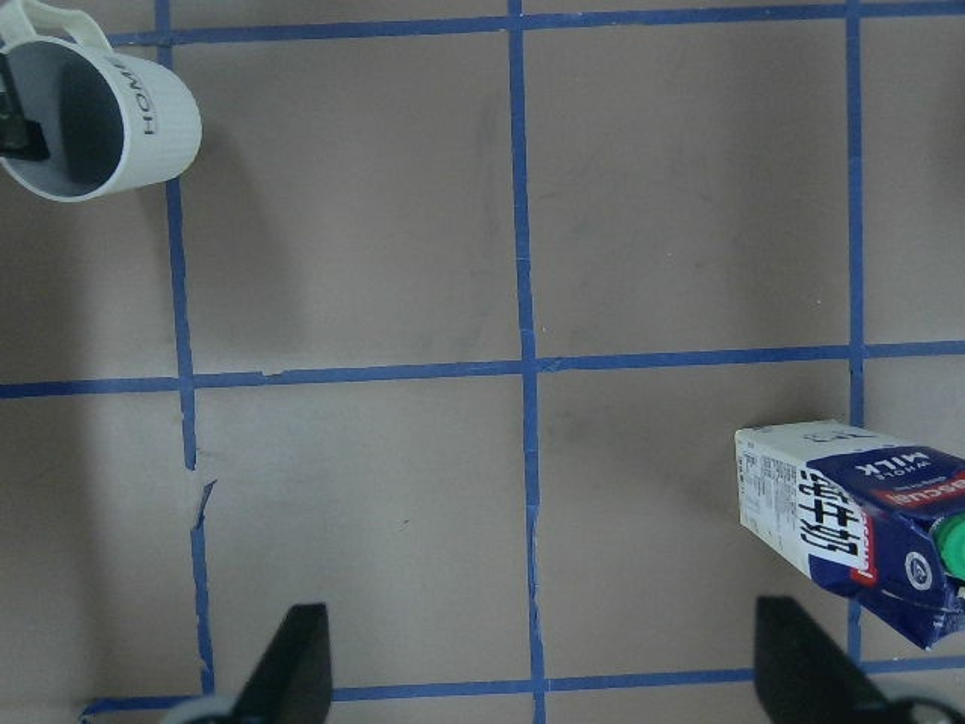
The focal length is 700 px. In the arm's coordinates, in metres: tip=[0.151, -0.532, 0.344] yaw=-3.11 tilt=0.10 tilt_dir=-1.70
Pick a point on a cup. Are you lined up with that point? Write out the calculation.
Cup: at (95, 109)
Where the gripper would land: (497, 435)
Gap right in the picture ≈ -0.244 m
Gap up in the picture ≈ 0.217 m
Picture right, in the arm's axes = (cos(yaw), sin(yaw)) = (cos(-3.11), sin(-3.11)) = (-1.000, -0.032)
Picture up, in the arm's axes = (-sin(yaw), cos(yaw)) = (0.032, -1.000)
Move = gap right × picture right + gap up × picture up = -0.244 × (-1.000, -0.032) + 0.217 × (0.032, -1.000) = (0.251, -0.209) m
Target = tip + move = (0.151, -0.532) + (0.251, -0.209) = (0.402, -0.741) m
Length of the move = √(0.251² + (-0.209)²) = 0.327 m
Lined up (within 0.02 m)? 0.327 ≥ 0.02, so no
